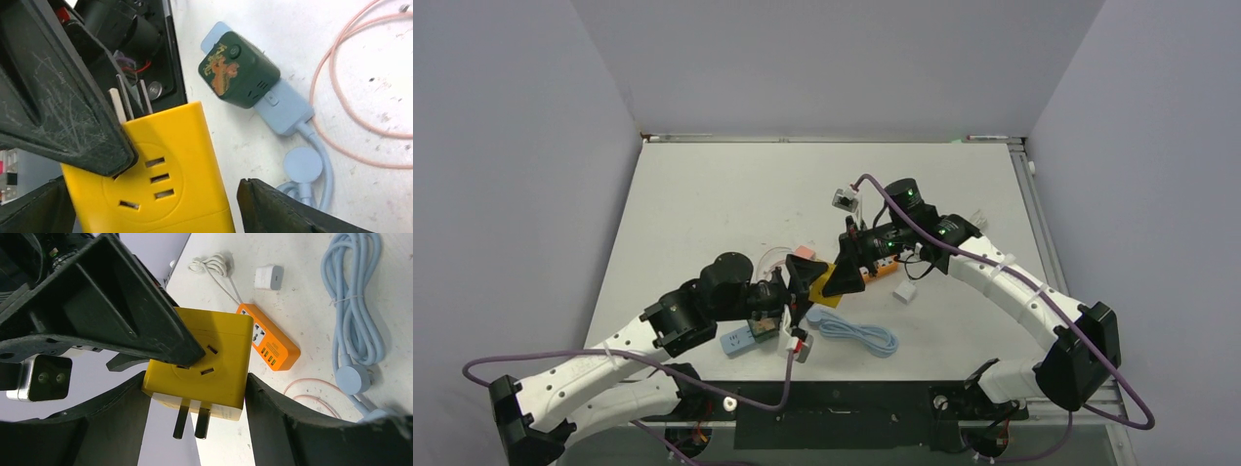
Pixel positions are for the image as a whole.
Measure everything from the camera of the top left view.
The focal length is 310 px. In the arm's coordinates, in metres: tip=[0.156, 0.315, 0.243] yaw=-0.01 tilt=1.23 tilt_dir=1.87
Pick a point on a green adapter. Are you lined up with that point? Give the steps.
Green adapter: at (238, 71)
Going straight down, the gripper lands at: (158, 182)
Error right in the image ≈ -0.023 m (measured parallel to the ground, though from here the point appears right of the landing spot)
Error up in the image ≈ 0.126 m
Image right, in the arm's axes = (cos(yaw), sin(yaw)) = (cos(-0.01), sin(-0.01)) = (1.000, -0.010)
Image up, in the arm's axes = (-sin(yaw), cos(yaw)) = (0.010, 1.000)
Move = error right × image right + error up × image up = -0.023 × (1.000, -0.010) + 0.126 × (0.010, 1.000) = (-0.022, 0.126) m
Goal = tip + move = (0.156, 0.315) + (-0.022, 0.126) = (0.134, 0.441) m
Distance to move = √((-0.022)² + 0.126²) = 0.128 m
Lined up (within 0.02 m)? 0.128 ≥ 0.02, so no
